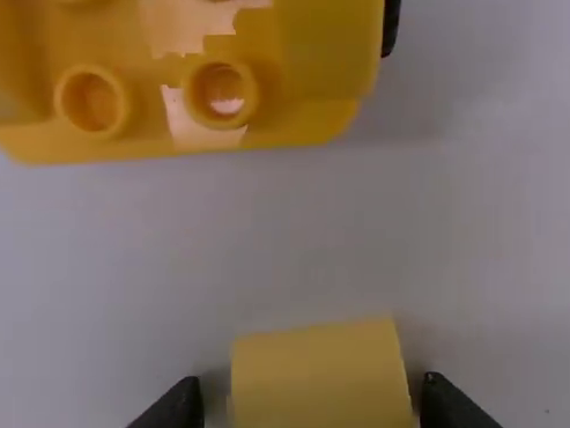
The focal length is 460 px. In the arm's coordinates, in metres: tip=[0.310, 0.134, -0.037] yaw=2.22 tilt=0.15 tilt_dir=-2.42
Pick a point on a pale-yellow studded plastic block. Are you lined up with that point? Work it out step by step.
Pale-yellow studded plastic block: pixel (323, 419)
Where the gripper would land: (313, 400)
Offset right in the picture ≈ 0.002 m
Offset up in the picture ≈ 0.010 m (measured in the arm's xy plane; from this camera angle, the point appears below the landing spot)
Picture right, in the arm's axes = (cos(yaw), sin(yaw)) = (cos(2.22), sin(2.22)) = (-0.605, 0.797)
Picture up, in the arm's axes = (-sin(yaw), cos(yaw)) = (-0.797, -0.605)
Move = offset right * picture right + offset up * picture up = 0.002 * (-0.605, 0.797) + 0.010 * (-0.797, -0.605) = (-0.009, -0.004) m
Target = tip + move = (0.310, 0.134) + (-0.009, -0.004) = (0.301, 0.130) m
Length of the move = sqrt((-0.009)^2 + (-0.004)^2) = 0.010 m
Lined up (within 0.02 m)? 0.010 < 0.02, so yes
